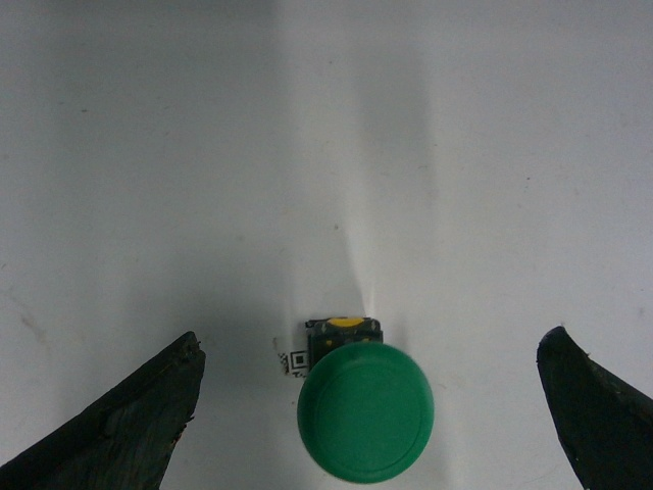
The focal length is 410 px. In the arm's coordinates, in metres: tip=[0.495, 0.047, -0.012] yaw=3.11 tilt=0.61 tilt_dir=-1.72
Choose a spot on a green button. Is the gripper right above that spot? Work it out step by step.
Green button: at (366, 411)
Spot straight below the gripper: (364, 341)
Gap right in the image ≈ 0.002 m
Gap up in the image ≈ -0.018 m
Image right, in the arm's axes = (cos(yaw), sin(yaw)) = (cos(3.11), sin(3.11)) = (-1.000, 0.032)
Image up, in the arm's axes = (-sin(yaw), cos(yaw)) = (-0.032, -1.000)
Move = gap right * image right + gap up * image up = 0.002 * (-1.000, 0.032) + (-0.018) * (-0.032, -1.000) = (-0.001, 0.018) m
Target = tip + move = (0.495, 0.047) + (-0.001, 0.018) = (0.494, 0.065) m
Length of the move = sqrt((-0.001)^2 + 0.018^2) = 0.018 m
Lined up (within 0.02 m)? 0.018 < 0.02, so yes
